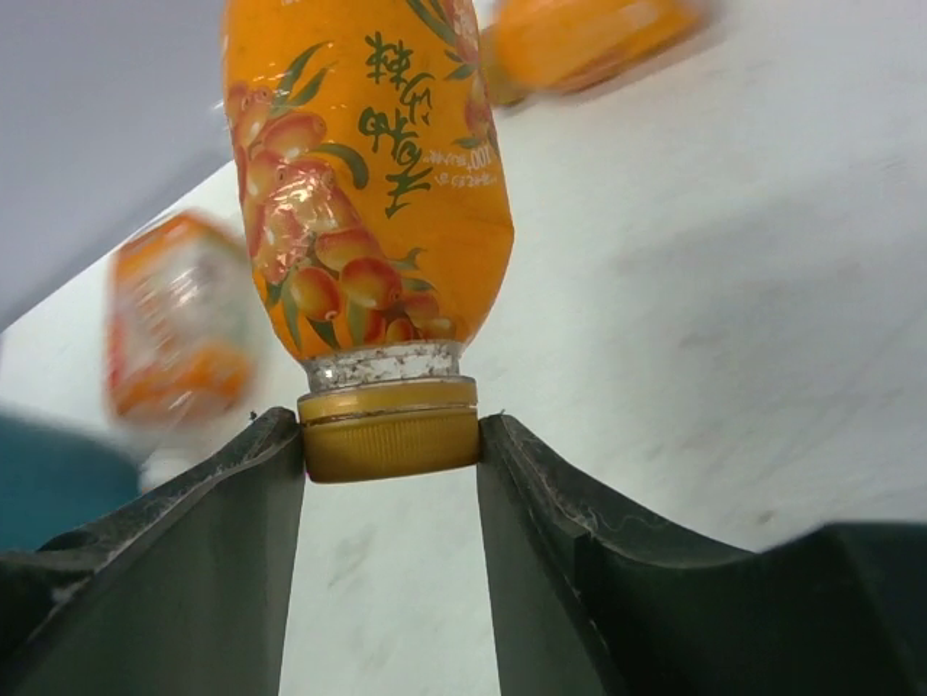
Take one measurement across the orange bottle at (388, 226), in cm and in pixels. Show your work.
Real size ≈ 5.5 cm
Endpoints: (248, 249), (506, 208)
Size in pixels = √((506 − 248)² + (249 − 208)²) = 261 px
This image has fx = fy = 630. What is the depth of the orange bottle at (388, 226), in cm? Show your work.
Distance = focal length × real size ÷ size in pixels = 630 × 5.5 ÷ 261 = 13.3 cm
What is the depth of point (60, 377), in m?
0.66
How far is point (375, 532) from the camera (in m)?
0.34
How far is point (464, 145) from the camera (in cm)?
12.9
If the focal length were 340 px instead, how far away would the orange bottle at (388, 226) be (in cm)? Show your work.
Distance = focal length × real size ÷ size in pixels = 340 × 5.5 ÷ 261 = 7.2 cm
